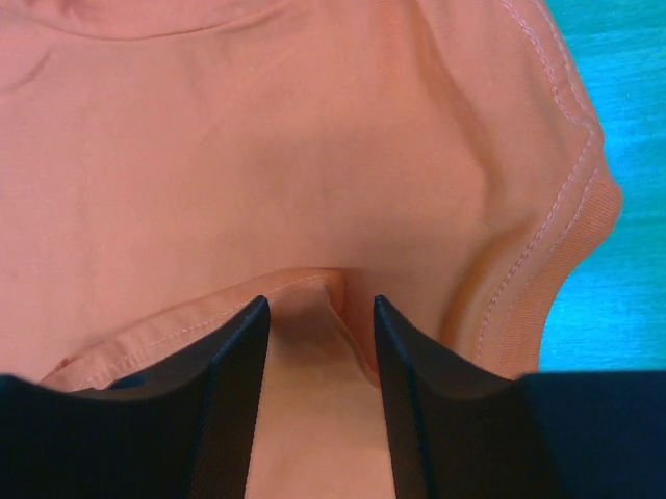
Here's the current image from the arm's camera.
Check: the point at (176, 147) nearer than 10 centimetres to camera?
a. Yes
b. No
b
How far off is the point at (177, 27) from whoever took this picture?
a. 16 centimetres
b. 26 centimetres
a
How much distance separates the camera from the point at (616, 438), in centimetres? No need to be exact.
3 centimetres
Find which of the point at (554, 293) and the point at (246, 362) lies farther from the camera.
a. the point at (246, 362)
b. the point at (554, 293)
b
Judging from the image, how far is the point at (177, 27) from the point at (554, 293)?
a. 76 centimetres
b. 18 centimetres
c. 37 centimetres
b
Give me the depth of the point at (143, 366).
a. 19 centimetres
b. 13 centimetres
a
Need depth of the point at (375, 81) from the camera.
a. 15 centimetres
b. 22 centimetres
a
